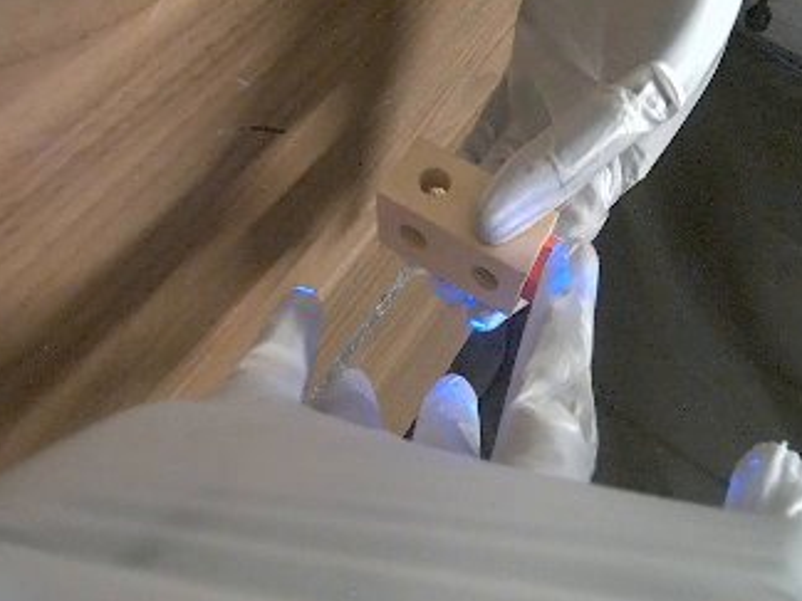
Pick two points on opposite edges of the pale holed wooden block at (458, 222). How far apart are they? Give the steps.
Physical size ~ 5.5 cm
Opposite edges: (384, 183), (532, 262)
Size in pixels = sqrt((532 - 384)**2 + (262 - 183)**2) = 168 px
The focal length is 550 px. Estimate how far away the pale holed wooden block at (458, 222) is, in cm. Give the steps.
Depth = focal length * physical size / size in pixels = 550 * 5.5 / 168 = 18.0 cm
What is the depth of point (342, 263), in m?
0.337
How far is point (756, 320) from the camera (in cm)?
75.5
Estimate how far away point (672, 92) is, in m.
0.199
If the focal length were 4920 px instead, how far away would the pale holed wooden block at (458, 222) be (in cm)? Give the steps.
Depth = focal length * physical size / size in pixels = 4920 * 5.5 / 168 = 161.1 cm
